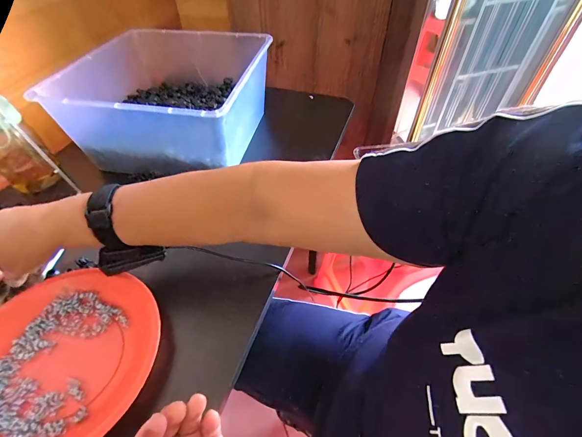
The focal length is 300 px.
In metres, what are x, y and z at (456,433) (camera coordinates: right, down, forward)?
(0.103, 0.134, 0.187)

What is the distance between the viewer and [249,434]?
0.95 meters

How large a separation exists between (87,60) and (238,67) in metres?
0.27

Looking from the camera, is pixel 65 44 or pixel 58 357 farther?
pixel 65 44

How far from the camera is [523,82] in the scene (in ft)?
2.74

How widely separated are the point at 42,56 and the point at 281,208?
775 millimetres

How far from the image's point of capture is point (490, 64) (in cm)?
76.6

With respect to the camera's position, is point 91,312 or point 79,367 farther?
point 91,312

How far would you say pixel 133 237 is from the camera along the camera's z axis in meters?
0.32

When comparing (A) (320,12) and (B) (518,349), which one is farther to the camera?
(A) (320,12)

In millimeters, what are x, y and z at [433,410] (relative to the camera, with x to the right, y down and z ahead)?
(96, 130, 203)

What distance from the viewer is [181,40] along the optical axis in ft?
1.98

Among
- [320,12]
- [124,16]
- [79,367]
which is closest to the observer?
[79,367]

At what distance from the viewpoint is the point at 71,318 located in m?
0.34

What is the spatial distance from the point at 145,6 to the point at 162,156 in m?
0.57

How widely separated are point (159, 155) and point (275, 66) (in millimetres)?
499

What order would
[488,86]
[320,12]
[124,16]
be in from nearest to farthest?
1. [320,12]
2. [124,16]
3. [488,86]

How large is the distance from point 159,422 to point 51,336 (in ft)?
0.64

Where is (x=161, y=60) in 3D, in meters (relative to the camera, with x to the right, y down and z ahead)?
(-0.276, -0.336, 0.640)

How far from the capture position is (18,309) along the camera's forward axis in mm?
341

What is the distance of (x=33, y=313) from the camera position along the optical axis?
0.34 m

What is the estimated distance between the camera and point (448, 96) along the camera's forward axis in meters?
0.82

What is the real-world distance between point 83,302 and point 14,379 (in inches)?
3.47
